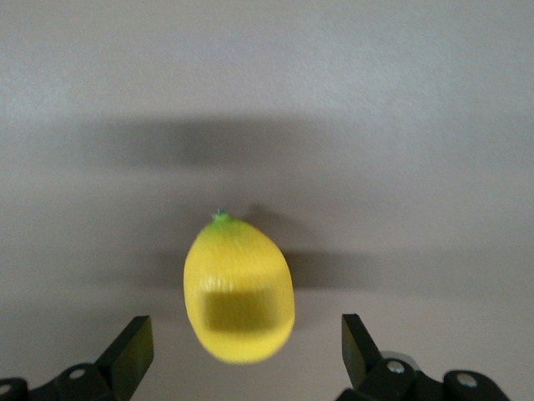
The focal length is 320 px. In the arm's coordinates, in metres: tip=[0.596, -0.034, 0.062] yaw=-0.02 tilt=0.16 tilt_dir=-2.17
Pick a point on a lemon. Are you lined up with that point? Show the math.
Lemon: at (239, 291)
Going straight down, the gripper lands at: (247, 319)
Error right in the image ~ -0.004 m
Error up in the image ~ 0.014 m
Image right, in the arm's axes = (cos(yaw), sin(yaw)) = (cos(-0.02), sin(-0.02)) = (1.000, -0.020)
Image up, in the arm's axes = (-sin(yaw), cos(yaw)) = (0.020, 1.000)
Move = error right * image right + error up * image up = -0.004 * (1.000, -0.020) + 0.014 * (0.020, 1.000) = (-0.004, 0.014) m
New position = tip + move = (0.596, -0.034) + (-0.004, 0.014) = (0.592, -0.020) m
Distance to move = sqrt((-0.004)**2 + 0.014**2) = 0.015 m
Lined up (within 0.02 m)? 0.015 < 0.02, so yes
